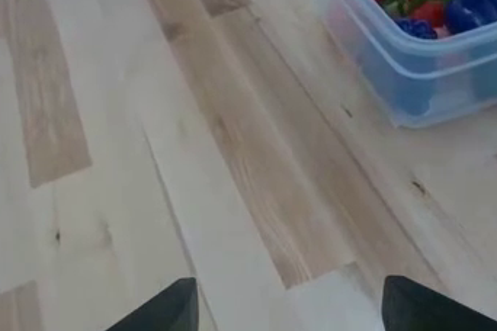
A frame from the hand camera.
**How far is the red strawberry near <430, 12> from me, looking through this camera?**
12.9 in

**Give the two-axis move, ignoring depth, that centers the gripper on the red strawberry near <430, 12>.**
4.6 in right; 2.9 in up

